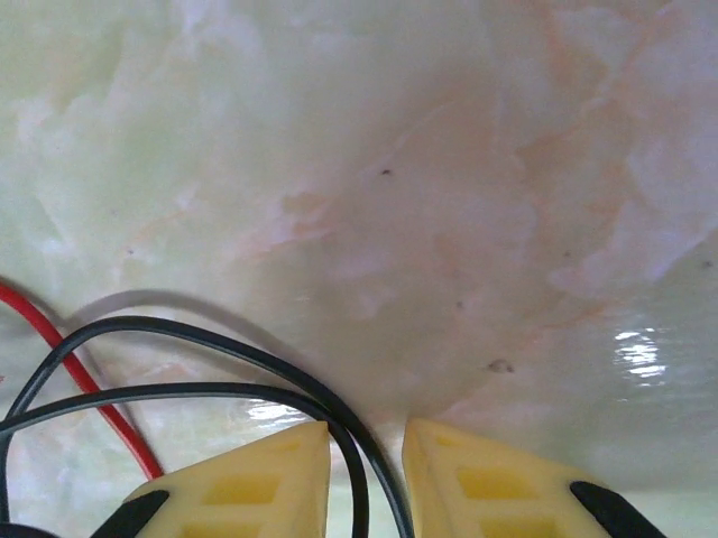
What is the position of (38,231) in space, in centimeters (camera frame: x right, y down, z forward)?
(-7.4, -0.9, 9.9)

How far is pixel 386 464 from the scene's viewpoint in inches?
3.78

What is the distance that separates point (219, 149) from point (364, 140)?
0.092 feet

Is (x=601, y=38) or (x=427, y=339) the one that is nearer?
(x=601, y=38)

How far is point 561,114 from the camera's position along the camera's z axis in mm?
67

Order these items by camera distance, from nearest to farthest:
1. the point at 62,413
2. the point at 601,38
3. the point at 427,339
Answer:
the point at 601,38 → the point at 427,339 → the point at 62,413

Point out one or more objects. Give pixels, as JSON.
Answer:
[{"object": "red cable", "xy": [79, 376]}]

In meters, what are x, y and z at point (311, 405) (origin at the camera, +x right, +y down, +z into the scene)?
(-0.011, 0.030, 0.095)

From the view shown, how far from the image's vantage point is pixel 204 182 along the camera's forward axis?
8.5 centimetres

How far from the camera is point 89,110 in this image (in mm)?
86

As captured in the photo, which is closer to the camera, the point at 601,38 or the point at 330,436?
the point at 601,38

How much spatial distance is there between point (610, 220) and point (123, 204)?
0.093 meters

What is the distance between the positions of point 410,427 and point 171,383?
0.188 ft

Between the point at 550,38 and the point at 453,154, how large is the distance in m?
0.022

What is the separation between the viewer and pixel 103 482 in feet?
0.401

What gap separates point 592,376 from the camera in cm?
7.9

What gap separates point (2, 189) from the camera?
0.321 ft

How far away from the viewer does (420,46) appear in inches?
2.71
